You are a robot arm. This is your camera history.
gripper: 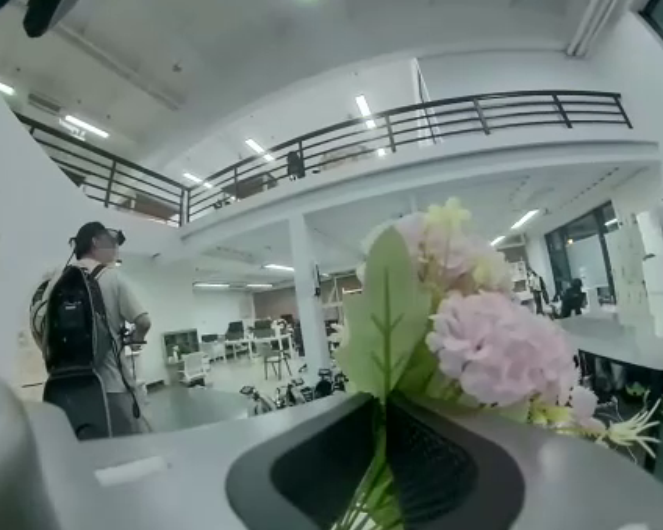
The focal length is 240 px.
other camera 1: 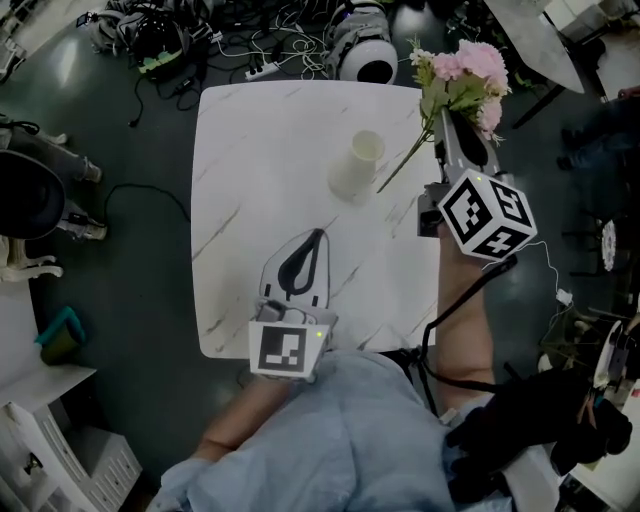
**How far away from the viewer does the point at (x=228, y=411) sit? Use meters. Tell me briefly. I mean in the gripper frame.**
Approximately 2.75 m.

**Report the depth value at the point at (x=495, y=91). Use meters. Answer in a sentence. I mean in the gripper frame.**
It's 2.46 m away.

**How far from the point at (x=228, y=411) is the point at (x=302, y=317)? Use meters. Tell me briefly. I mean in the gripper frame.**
Somewhere around 1.60 m.

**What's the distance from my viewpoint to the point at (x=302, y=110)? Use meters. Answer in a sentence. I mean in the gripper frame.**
It's about 5.11 m away.

